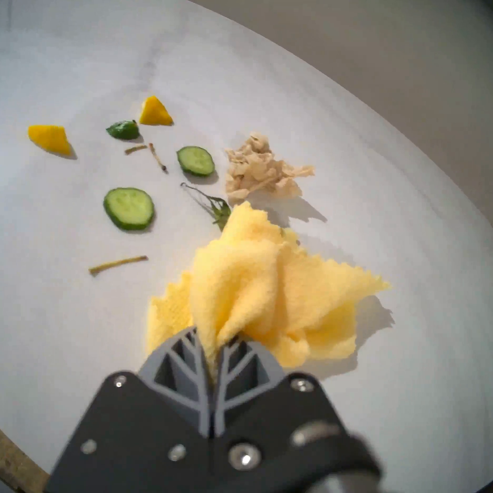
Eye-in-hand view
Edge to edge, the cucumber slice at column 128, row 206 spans 2.8 centimeters.
